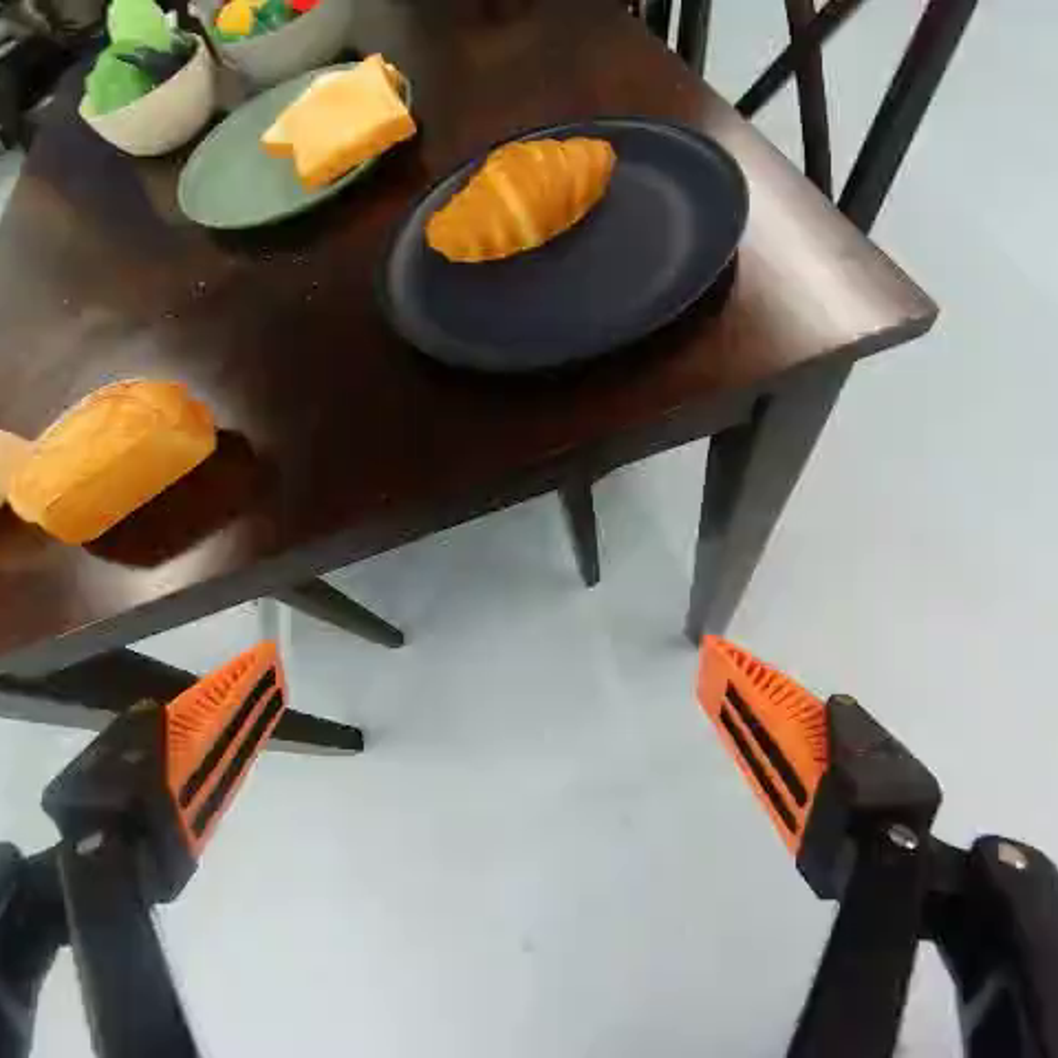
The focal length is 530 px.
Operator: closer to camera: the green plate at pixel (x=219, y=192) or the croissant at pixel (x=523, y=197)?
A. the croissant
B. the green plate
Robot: A.
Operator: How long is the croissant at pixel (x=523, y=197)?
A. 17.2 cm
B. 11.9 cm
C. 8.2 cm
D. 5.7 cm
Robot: B.
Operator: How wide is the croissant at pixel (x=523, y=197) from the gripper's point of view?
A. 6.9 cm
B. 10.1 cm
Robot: A.
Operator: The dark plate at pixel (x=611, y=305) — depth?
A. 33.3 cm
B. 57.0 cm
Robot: A.
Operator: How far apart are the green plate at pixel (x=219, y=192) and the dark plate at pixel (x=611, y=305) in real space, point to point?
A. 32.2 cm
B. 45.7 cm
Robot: B.
